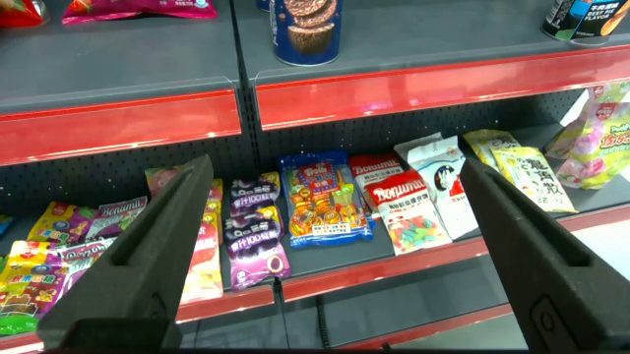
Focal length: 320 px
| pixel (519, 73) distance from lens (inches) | 13 |
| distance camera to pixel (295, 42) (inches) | 11 |
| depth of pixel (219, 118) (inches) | 11 |
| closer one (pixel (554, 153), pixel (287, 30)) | pixel (287, 30) |
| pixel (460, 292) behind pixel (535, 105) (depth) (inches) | 7 |
